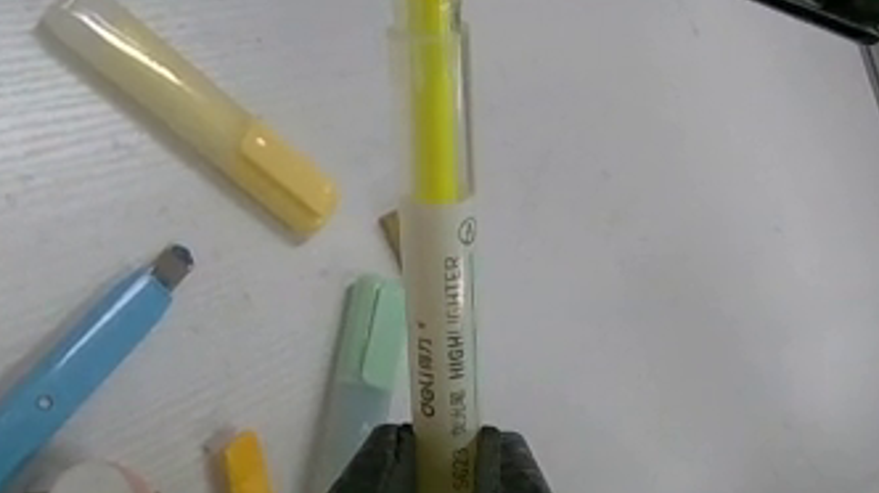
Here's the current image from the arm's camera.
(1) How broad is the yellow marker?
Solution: Somewhere near 26 mm.
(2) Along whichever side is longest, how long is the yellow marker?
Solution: It comes to about 118 mm.
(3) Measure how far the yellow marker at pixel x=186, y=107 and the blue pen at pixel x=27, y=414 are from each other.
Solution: My estimate is 123 mm.
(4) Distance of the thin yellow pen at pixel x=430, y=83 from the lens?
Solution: About 121 mm.
